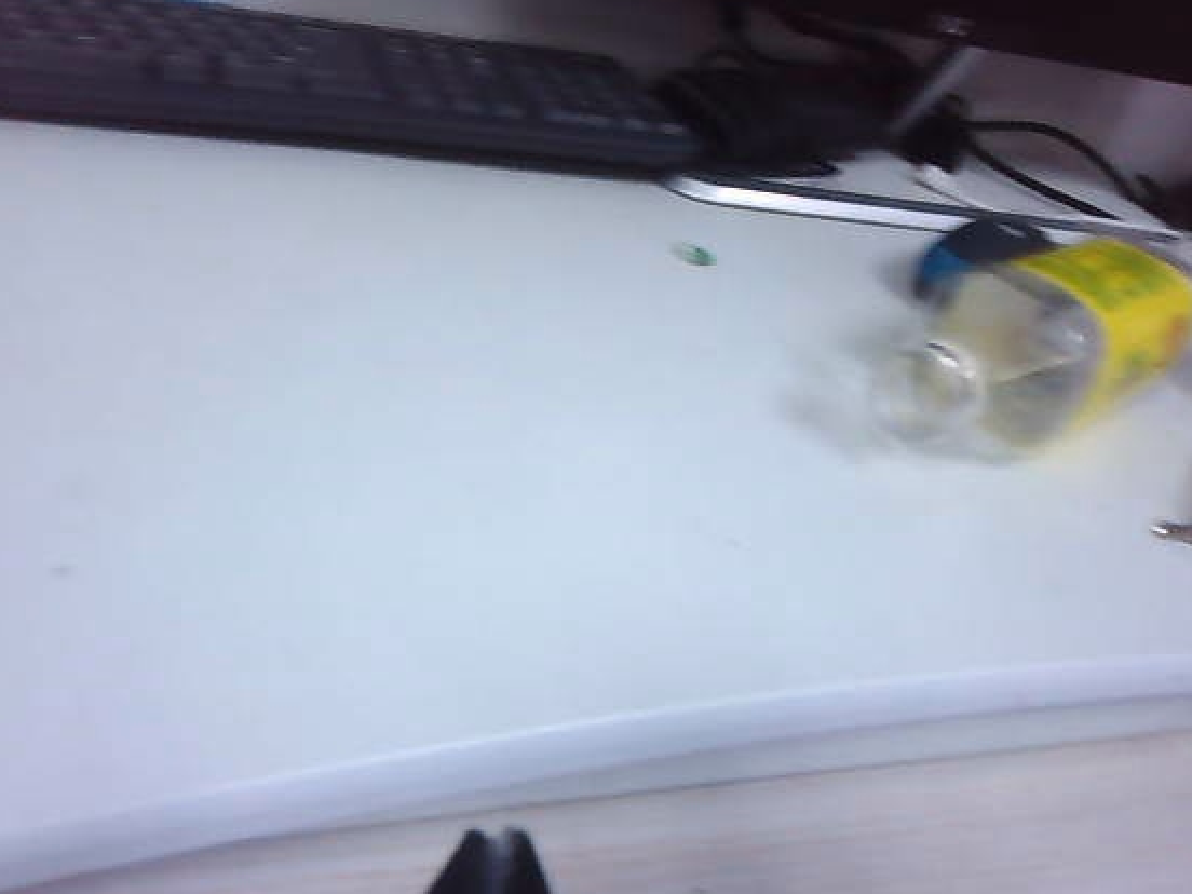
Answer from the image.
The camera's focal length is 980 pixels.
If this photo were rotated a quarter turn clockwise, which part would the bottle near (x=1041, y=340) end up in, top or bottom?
bottom
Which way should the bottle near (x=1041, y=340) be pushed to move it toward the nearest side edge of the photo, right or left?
right
